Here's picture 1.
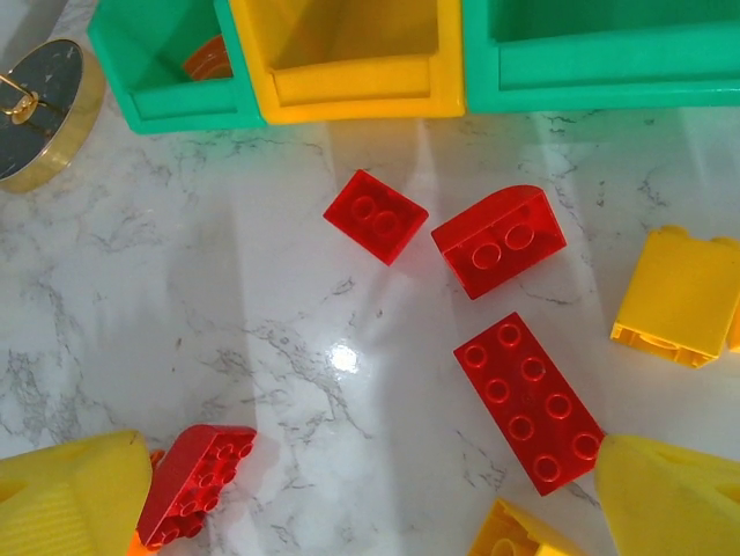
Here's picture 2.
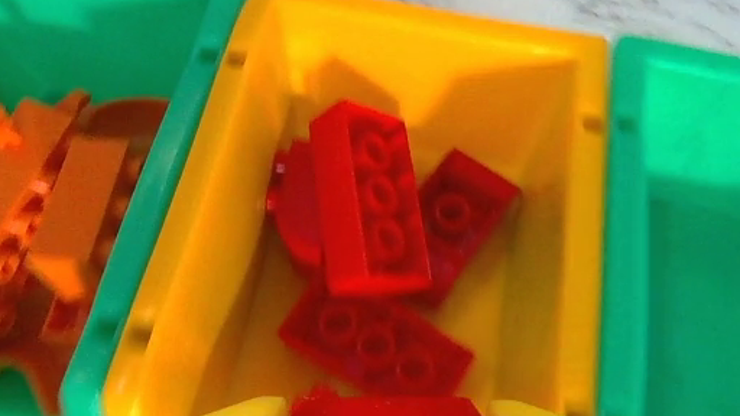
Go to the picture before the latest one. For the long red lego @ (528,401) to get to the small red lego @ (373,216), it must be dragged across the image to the left.
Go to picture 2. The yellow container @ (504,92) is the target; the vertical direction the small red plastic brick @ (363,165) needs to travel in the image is up.
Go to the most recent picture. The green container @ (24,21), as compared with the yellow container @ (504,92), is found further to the left in the image.
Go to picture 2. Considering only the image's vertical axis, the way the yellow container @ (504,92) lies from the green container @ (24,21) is down.
